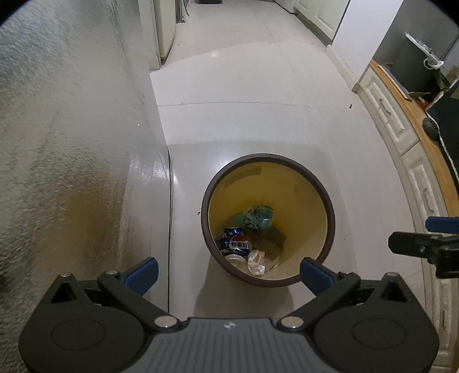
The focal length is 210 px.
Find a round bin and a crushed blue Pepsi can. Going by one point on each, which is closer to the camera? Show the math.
Round bin: at (273, 180), depth ≈ 46.4 cm
Crushed blue Pepsi can: at (231, 241), depth ≈ 56.8 cm
Compare the depths: 46.4 < 56.8
Answer: round bin
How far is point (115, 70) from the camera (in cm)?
18.7
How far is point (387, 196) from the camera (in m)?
0.718
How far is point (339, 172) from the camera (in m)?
0.726
